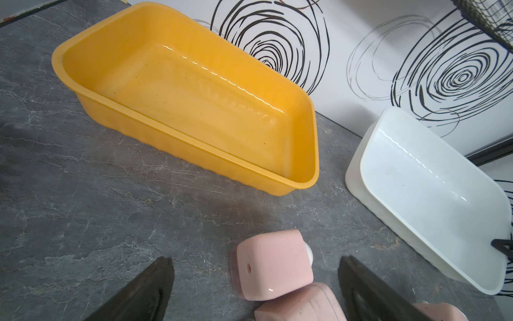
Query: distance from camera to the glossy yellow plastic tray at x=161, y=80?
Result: 0.319 m
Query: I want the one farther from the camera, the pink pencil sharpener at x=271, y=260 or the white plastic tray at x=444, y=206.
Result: the white plastic tray
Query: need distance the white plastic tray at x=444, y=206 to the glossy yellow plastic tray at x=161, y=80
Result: 0.735 m
